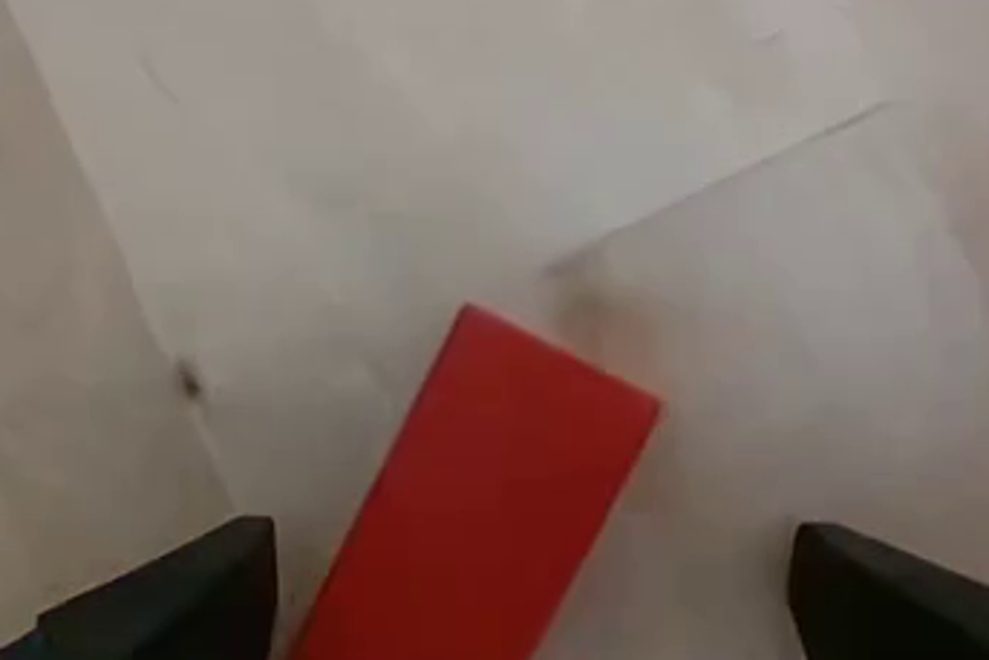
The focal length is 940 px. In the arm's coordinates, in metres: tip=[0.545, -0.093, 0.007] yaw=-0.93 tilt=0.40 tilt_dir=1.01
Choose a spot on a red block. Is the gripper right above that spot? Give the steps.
Red block: pixel (523, 433)
Spot straight below the gripper: (547, 550)
Offset right in the picture ≈ -0.002 m
Offset up in the picture ≈ 0.014 m
Picture right, in the arm's axes = (cos(yaw), sin(yaw)) = (cos(-0.93), sin(-0.93)) = (0.598, -0.802)
Picture up, in the arm's axes = (-sin(yaw), cos(yaw)) = (0.802, 0.598)
Move = offset right * picture right + offset up * picture up = -0.002 * (0.598, -0.802) + 0.014 * (0.802, 0.598) = (0.010, 0.010) m
Target = tip + move = (0.545, -0.093) + (0.010, 0.010) = (0.555, -0.083) m
Distance to move = sqrt(0.010^2 + 0.010^2) = 0.014 m
Lined up (within 0.02 m)? 0.014 < 0.02, so yes
